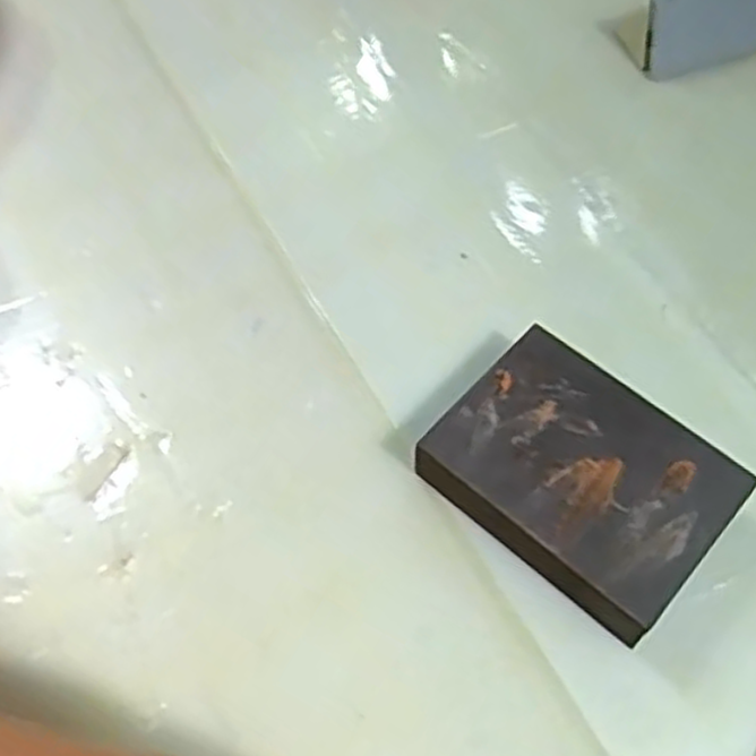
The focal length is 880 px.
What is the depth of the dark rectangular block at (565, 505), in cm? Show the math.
Endpoints: (466, 392), (698, 566)
Actual size ~ 10.3 cm
Apparent size = sqrt((698 - 466)**2 + (566 - 392)**2) = 290 px
Depth = focal length * actual size / apparent size = 880 * 10.3 / 290 = 31.3 cm
